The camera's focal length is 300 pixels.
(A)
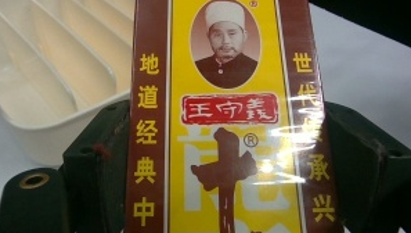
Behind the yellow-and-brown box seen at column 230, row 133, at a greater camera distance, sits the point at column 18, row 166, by 12 cm.
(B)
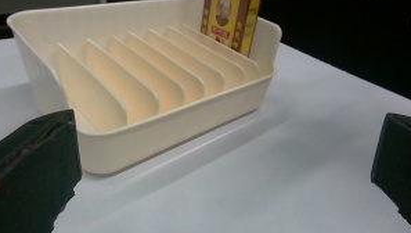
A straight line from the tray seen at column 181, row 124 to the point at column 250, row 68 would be 11 cm long.
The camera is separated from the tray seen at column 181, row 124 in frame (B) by 26 cm.
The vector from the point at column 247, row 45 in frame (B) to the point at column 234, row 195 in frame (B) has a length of 17 cm.
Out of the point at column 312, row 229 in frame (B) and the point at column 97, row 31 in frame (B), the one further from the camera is the point at column 97, row 31 in frame (B).
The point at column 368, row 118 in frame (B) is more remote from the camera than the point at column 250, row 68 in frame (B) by 6 cm.
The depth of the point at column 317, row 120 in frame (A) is 8 cm.
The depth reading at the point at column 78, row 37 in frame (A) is 21 cm.
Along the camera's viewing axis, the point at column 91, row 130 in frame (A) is 7 cm out.
